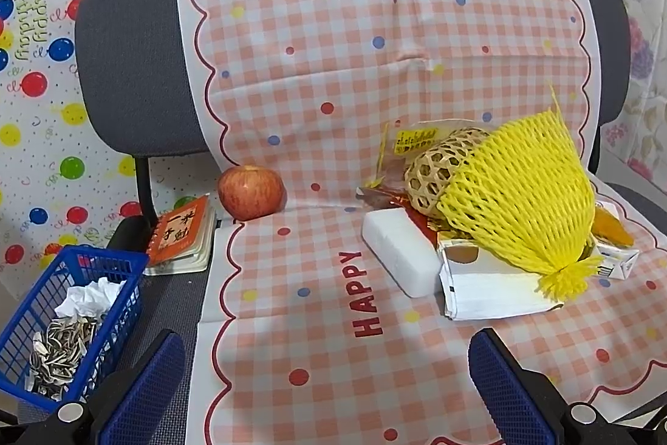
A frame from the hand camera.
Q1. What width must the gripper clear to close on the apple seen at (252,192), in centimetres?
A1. Approx. 7.9 cm

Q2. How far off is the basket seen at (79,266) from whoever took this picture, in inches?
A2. Approx. 12.7 in

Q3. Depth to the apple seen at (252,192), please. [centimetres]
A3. Approx. 44.0 cm

